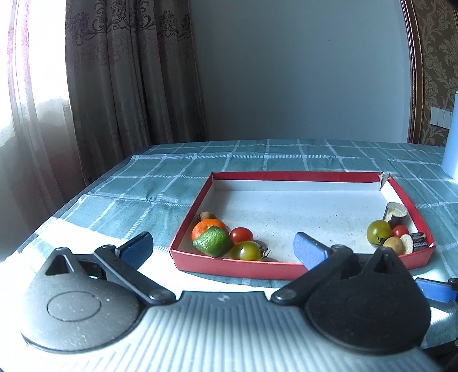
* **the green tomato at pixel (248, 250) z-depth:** 0.20 m
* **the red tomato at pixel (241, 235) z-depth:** 0.24 m
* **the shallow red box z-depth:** 0.20 m
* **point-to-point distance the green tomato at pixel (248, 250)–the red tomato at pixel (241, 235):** 0.03 m
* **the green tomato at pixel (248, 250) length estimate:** 0.03 m
